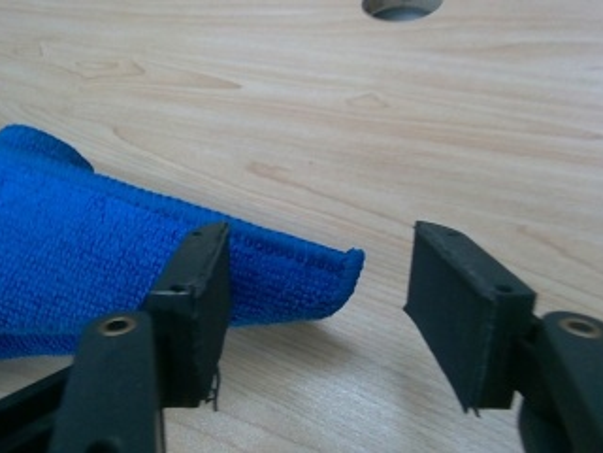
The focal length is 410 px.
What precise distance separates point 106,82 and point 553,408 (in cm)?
27.8

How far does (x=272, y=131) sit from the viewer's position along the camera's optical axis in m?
0.207

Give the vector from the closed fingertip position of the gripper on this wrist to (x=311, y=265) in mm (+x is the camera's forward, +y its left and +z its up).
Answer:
(18, 1, -6)

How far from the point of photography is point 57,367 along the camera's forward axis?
144 mm

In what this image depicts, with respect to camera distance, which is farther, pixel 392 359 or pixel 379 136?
pixel 379 136

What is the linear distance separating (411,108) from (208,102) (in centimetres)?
10.9

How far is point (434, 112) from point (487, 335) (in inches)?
5.88

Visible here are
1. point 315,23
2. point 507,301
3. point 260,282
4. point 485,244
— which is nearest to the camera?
point 507,301

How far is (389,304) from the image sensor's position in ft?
0.479

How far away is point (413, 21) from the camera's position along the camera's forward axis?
0.244 metres

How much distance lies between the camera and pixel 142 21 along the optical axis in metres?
0.295

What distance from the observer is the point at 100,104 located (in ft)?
0.792

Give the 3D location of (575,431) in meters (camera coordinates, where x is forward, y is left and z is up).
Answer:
(0.052, -0.034, -0.026)

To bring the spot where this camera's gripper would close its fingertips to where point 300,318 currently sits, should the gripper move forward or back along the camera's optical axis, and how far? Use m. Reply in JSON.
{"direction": "forward", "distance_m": 0.023}

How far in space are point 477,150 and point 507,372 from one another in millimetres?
129

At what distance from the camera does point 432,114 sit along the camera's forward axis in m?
0.197

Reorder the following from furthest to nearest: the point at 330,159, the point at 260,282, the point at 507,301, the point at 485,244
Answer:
1. the point at 330,159
2. the point at 485,244
3. the point at 260,282
4. the point at 507,301

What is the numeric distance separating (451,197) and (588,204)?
0.161 ft

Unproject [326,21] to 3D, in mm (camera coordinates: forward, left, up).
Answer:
(257, -16, 128)

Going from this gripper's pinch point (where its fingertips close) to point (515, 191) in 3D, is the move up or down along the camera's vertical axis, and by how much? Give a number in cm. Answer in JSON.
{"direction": "up", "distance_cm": 2.0}

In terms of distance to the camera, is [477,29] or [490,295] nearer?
[490,295]

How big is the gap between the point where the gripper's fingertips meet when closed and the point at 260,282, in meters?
0.021

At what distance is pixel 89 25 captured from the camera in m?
0.303

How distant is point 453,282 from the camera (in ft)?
0.268

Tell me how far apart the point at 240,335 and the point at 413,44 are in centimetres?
18.5

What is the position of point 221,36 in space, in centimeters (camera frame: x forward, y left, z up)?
(26.6, 5.3, 12.4)

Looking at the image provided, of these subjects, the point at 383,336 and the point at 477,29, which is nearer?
the point at 383,336
